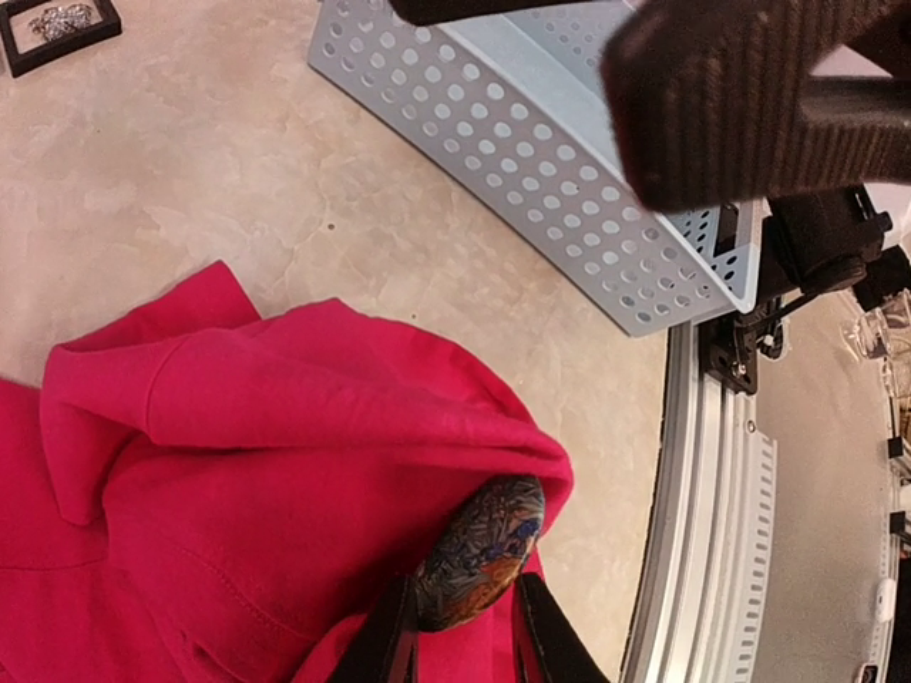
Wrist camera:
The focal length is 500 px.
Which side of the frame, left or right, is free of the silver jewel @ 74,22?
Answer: right
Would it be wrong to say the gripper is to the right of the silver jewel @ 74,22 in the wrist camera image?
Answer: no
